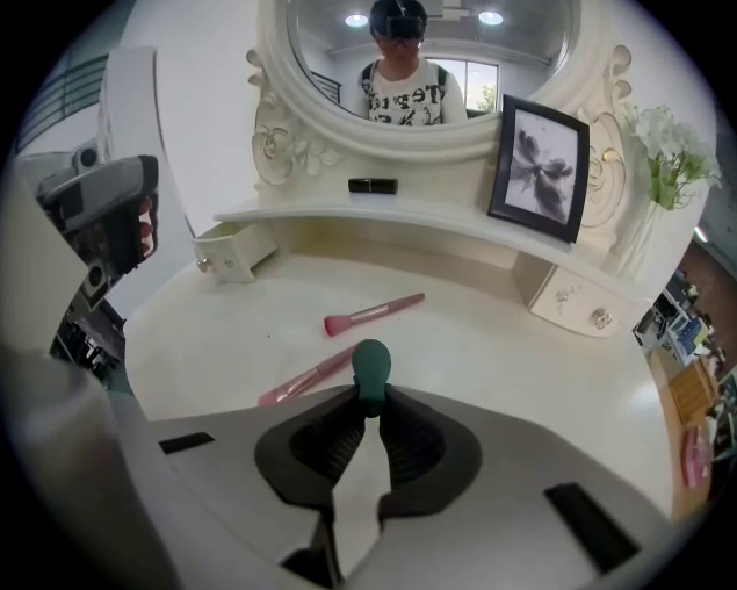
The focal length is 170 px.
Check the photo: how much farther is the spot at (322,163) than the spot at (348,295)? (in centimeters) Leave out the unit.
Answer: 5
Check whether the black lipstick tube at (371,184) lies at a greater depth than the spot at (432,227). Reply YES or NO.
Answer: YES.
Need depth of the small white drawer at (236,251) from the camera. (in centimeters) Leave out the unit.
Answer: 22
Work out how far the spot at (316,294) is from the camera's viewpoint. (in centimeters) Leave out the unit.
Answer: 23
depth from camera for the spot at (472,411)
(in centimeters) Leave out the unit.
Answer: 7
